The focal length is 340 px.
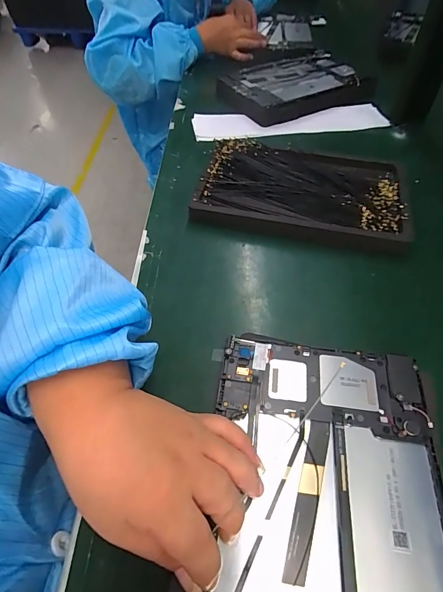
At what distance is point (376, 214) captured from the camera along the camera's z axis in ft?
1.26

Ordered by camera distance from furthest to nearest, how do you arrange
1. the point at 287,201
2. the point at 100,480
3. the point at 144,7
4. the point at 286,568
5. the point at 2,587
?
the point at 144,7 > the point at 287,201 > the point at 2,587 > the point at 286,568 > the point at 100,480

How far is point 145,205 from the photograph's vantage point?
222.0 cm

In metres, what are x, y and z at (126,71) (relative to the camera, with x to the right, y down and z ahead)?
(-0.194, -0.457, 0.698)

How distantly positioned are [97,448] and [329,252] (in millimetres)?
298

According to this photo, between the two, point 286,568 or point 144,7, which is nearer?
point 286,568

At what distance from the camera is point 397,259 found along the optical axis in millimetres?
361

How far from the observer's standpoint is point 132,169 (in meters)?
2.09

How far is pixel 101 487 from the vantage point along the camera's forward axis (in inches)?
6.80

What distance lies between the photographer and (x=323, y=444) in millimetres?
236

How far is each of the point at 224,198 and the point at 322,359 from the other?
239 mm

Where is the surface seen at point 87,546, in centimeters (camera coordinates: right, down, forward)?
(-8.7, 16.3, 22.4)

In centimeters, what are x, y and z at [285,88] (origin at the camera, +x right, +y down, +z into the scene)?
(10.8, -35.1, 57.9)

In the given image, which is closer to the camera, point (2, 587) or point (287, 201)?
point (2, 587)

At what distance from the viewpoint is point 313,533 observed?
0.21 meters

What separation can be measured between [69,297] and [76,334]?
2.7cm

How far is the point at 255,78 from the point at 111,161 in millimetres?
1747

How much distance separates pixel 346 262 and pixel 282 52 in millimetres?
540

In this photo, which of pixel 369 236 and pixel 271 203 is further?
pixel 271 203

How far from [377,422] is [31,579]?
0.862 feet

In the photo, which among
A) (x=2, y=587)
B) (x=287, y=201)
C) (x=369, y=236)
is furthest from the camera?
(x=287, y=201)

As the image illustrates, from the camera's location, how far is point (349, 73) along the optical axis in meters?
0.58

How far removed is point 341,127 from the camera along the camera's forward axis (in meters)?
0.54
